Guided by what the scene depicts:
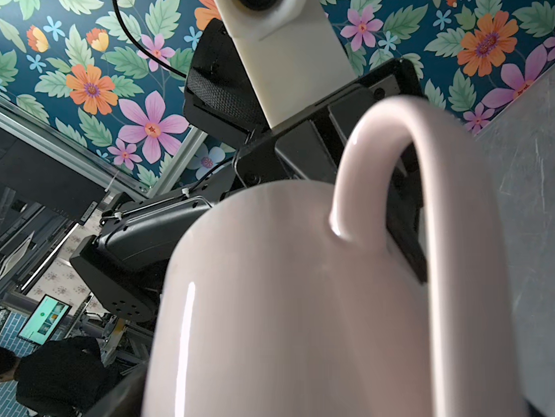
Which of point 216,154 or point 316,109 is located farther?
point 216,154

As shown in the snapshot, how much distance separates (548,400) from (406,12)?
1.751 feet

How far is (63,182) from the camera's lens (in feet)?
2.786

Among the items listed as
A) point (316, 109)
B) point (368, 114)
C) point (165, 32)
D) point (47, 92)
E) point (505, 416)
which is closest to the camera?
point (505, 416)

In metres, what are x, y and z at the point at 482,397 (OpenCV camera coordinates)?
(0.030, 0.026, 0.047)

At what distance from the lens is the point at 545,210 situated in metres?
0.390

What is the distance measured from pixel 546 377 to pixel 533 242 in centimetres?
14.7

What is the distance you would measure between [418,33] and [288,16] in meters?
0.516

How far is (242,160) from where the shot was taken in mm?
168

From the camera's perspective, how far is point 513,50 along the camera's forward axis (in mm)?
537

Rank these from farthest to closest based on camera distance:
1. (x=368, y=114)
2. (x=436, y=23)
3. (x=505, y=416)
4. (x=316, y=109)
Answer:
(x=436, y=23) > (x=316, y=109) > (x=368, y=114) > (x=505, y=416)

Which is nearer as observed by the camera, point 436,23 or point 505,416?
point 505,416

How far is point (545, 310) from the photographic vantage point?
13.47 inches

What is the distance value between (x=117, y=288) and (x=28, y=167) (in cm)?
61.2

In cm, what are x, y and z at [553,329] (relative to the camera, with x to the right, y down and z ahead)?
(29.1, 11.9, 32.9)

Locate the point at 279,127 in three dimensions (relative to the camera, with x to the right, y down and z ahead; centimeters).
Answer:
(0.2, -3.8, 16.3)

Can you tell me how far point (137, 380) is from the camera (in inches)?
3.50

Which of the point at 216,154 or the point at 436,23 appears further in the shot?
the point at 216,154

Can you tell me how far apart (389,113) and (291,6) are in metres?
0.090

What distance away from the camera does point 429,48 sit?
55.3cm

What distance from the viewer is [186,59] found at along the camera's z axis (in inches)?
23.76

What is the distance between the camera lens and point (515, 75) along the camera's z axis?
1.831 ft

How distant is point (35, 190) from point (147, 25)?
49.2 cm
